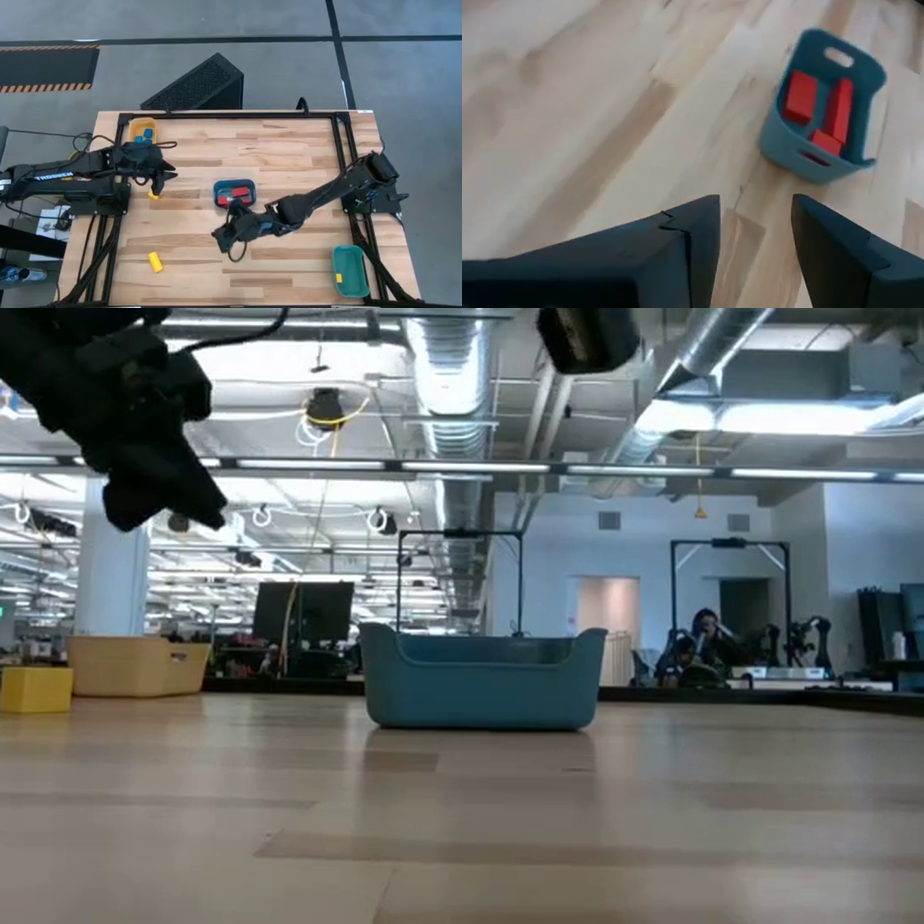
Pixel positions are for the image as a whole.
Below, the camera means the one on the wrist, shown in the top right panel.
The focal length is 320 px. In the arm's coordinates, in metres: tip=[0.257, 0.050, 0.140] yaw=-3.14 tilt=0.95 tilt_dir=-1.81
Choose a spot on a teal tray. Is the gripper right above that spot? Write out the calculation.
Teal tray: pixel (788, 143)
Where the gripper would land: (677, 284)
Offset right in the picture: about 0.075 m
Offset up in the picture: about 0.109 m
Picture right, in the arm's axes = (cos(yaw), sin(yaw)) = (cos(-3.14), sin(-3.14)) = (-1.000, -0.002)
Picture up, in the arm's axes = (-sin(yaw), cos(yaw)) = (0.002, -1.000)
Move = offset right * picture right + offset up * picture up = 0.075 * (-1.000, -0.002) + 0.109 * (0.002, -1.000) = (-0.075, -0.109) m
Target = tip + move = (0.257, 0.050) + (-0.075, -0.109) = (0.182, -0.059) m
Length of the move = sqrt((-0.075)^2 + (-0.109)^2) = 0.132 m
Lined up (within 0.02 m)? 0.132 >= 0.02, so no
